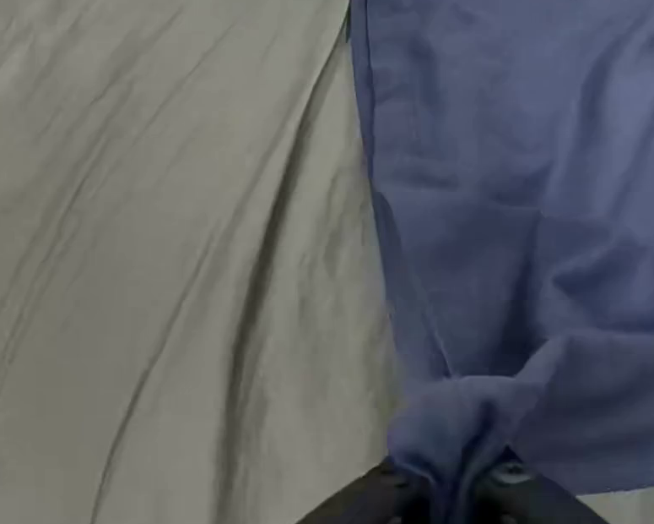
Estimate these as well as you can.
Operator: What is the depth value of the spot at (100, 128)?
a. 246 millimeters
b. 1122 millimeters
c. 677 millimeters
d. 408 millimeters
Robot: a. 246 millimeters
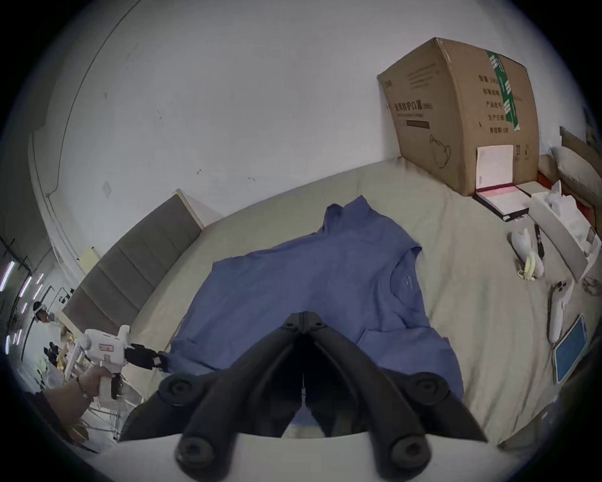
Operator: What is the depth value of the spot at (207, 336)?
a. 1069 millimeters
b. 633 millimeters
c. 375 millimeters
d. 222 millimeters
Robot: c. 375 millimeters
